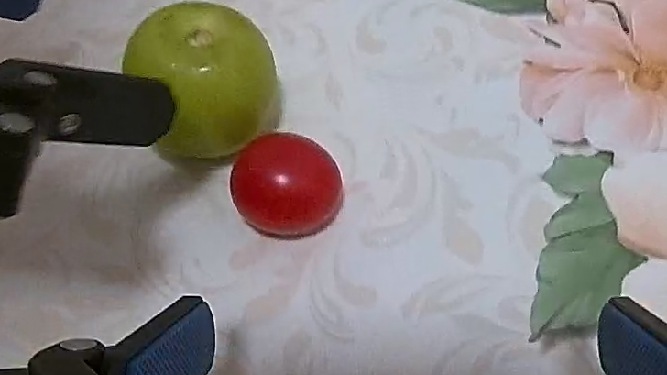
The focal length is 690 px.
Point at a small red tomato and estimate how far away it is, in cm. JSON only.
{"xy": [282, 179], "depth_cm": 19.8}
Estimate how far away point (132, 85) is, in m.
0.162
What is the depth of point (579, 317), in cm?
18.7
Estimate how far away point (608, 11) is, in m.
0.268
